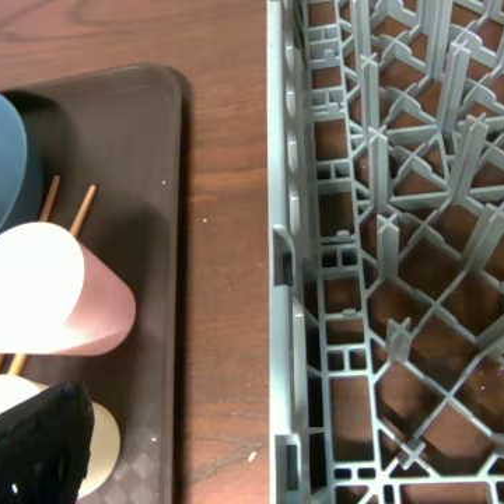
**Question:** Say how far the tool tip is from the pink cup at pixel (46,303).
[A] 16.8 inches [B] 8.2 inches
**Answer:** [B] 8.2 inches

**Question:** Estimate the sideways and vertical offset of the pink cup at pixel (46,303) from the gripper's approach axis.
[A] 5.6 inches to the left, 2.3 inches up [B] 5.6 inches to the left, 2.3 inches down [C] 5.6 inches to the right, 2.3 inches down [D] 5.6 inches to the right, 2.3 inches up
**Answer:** [B] 5.6 inches to the left, 2.3 inches down

